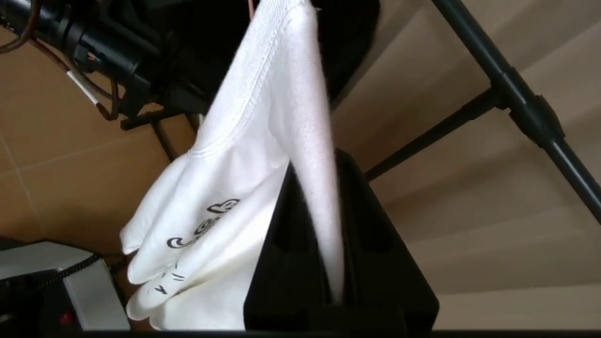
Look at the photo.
**How far away from the viewer does the point at (508, 129) sit?**
Somewhere near 532 mm.

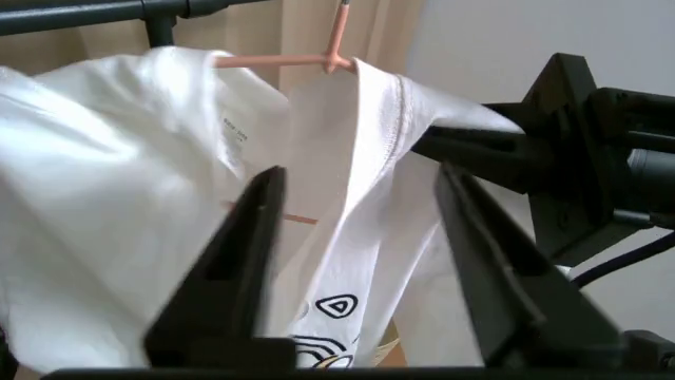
**How far away from the viewer does the point at (585, 91) sit?**
Somewhere near 169 mm.

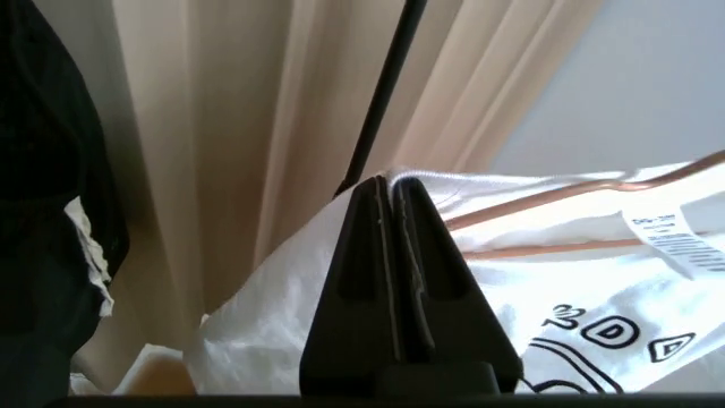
**How far away from the viewer does the point at (261, 130) sit?**
Somewhere near 613 mm.

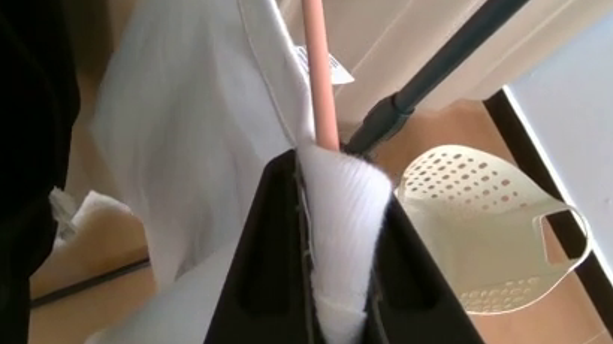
**How far away from the viewer does the point at (434, 62) sit?**
Somewhere near 363 mm.

